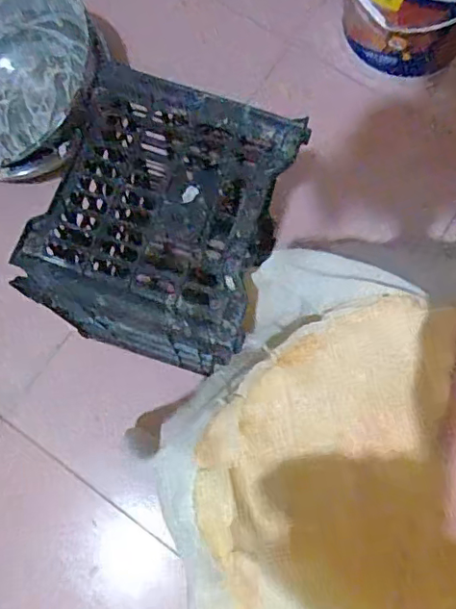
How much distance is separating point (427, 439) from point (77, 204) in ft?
1.51

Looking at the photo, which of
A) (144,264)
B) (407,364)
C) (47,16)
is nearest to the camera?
(407,364)

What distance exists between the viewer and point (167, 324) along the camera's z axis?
0.61m

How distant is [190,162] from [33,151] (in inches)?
16.66

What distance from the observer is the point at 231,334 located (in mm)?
612

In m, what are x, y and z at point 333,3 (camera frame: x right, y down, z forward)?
(0.299, -0.855, 1.514)

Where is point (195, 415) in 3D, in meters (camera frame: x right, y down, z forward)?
(-0.038, 0.126, 0.637)

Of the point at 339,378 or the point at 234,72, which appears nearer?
the point at 339,378

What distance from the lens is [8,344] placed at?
1.04 meters

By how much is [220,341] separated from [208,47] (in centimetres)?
115.6

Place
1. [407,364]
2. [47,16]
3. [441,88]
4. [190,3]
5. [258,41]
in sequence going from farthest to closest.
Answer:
[258,41], [190,3], [441,88], [47,16], [407,364]

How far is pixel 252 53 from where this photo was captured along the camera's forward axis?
156.4 cm

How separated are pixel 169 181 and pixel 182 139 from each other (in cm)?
5.8

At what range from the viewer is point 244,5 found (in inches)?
56.18

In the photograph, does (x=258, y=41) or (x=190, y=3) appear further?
(x=258, y=41)

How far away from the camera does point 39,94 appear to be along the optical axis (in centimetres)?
106.3

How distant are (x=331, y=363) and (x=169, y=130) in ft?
1.10

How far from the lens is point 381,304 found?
1.911 ft

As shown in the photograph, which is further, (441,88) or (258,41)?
(258,41)

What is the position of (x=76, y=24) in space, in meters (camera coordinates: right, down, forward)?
(-0.298, -0.551, 1.034)

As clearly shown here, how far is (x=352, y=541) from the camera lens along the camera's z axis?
1.737ft

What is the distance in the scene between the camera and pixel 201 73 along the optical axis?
154.1 centimetres

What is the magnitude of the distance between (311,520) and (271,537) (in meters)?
0.04
